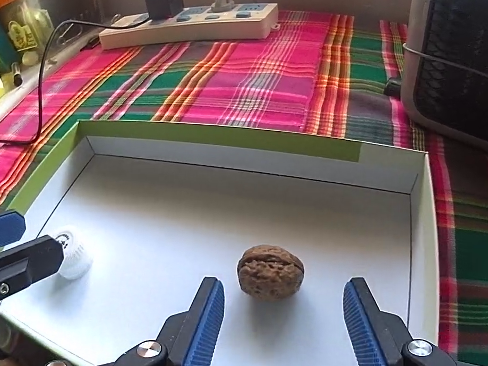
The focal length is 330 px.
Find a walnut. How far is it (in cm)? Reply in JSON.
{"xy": [270, 270], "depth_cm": 13.7}
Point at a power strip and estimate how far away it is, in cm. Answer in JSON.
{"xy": [249, 21], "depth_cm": 33.0}
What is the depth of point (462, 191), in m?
0.190
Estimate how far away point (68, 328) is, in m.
0.141
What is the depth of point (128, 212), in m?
0.189
